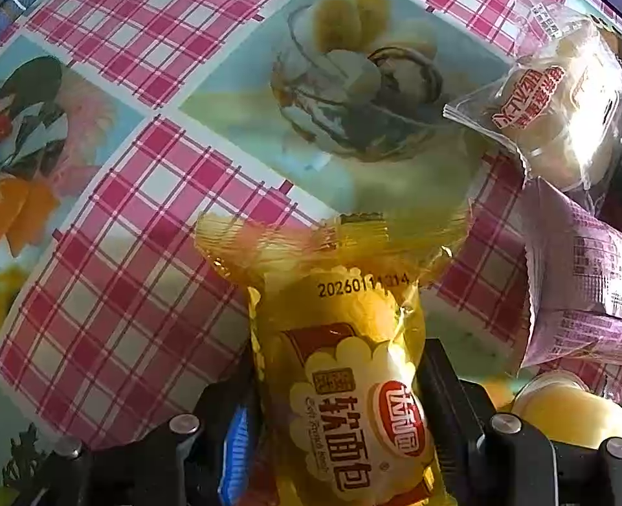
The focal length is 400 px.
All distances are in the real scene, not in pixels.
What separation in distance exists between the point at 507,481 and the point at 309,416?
0.048 metres

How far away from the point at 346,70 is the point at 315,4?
0.043m

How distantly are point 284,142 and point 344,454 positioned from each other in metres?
0.110

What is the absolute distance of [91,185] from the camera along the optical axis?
0.138 meters

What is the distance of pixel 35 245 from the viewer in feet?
0.432

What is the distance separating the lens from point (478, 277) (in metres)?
0.142

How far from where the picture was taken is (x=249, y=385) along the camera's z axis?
0.314 feet

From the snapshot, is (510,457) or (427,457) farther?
(427,457)

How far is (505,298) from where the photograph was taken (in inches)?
5.53

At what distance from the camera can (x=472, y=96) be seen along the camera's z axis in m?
0.125

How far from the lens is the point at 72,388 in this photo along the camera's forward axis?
123 millimetres

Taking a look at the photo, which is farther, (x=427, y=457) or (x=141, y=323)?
(x=141, y=323)

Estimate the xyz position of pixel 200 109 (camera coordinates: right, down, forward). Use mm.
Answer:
(-45, -57, 147)

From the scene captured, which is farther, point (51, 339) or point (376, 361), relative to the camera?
point (51, 339)

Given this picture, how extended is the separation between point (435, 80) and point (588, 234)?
0.095 meters

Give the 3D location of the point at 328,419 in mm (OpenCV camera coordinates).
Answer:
(4, 39, 88)

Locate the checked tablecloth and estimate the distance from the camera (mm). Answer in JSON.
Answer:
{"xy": [135, 269], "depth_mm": 133}

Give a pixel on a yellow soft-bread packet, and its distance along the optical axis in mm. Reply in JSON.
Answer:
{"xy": [349, 386], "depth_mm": 88}

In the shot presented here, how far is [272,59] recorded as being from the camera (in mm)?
154
